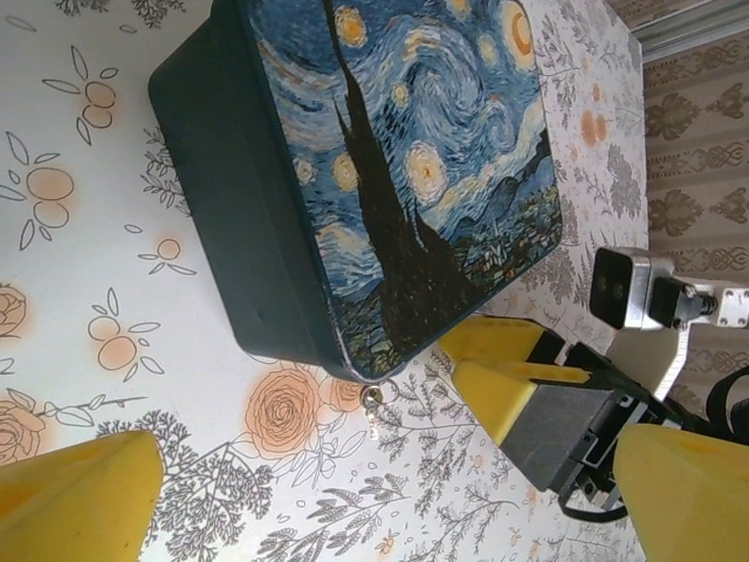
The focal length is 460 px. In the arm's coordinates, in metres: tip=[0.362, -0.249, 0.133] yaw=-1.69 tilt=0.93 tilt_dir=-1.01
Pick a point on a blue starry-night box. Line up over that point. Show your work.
Blue starry-night box: at (357, 143)
Spot straight below the gripper: (167, 390)
Error right in the picture: about 0.027 m
Error up in the picture: about 0.083 m
Picture right, in the arm's axes = (cos(yaw), sin(yaw)) = (cos(-1.69), sin(-1.69)) = (-0.119, -0.993)
Picture up, in the arm's axes = (-sin(yaw), cos(yaw)) = (0.993, -0.119)
Move = error right * picture right + error up * picture up = 0.027 * (-0.119, -0.993) + 0.083 * (0.993, -0.119) = (0.079, -0.037) m
New position = tip + move = (0.362, -0.249) + (0.079, -0.037) = (0.441, -0.286) m
Length of the move = sqrt(0.079^2 + (-0.037)^2) = 0.087 m
Lined up to begin with (within 0.02 m)? 0.087 >= 0.02, so no
